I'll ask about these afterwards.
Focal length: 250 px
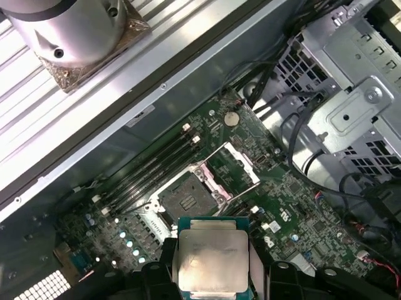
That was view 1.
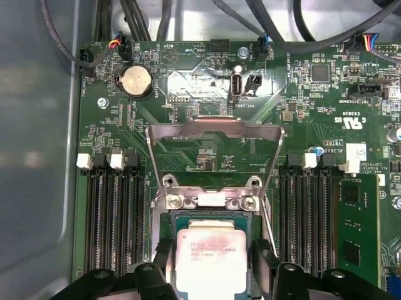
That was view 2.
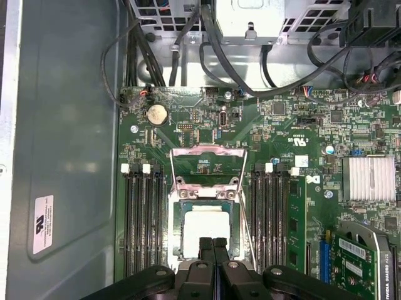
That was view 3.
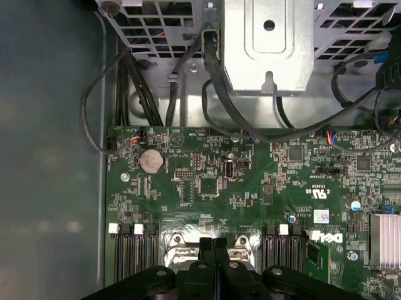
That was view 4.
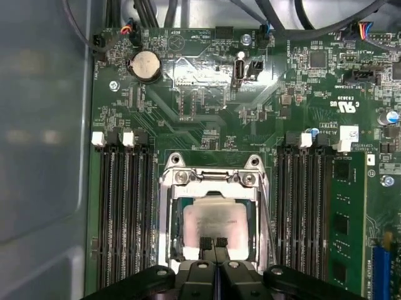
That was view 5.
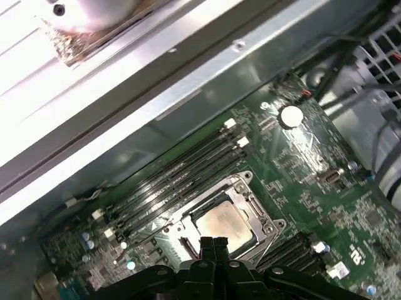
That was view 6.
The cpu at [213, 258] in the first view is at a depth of 6.0in.
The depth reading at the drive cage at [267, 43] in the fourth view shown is 5.2in.
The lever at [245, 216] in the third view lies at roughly 9.6in from the camera.
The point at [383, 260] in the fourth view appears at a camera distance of 7.8in.
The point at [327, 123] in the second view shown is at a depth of 6.4in.
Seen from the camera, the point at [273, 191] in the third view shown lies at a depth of 9.6in.
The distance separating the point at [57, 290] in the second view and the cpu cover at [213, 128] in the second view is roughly 5.5in.
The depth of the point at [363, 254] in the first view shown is 12.3in.
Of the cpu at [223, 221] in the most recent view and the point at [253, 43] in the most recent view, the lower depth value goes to the point at [253, 43] in the most recent view.
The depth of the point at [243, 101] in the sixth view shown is 9.5in.
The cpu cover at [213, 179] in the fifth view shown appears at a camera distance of 6.7in.
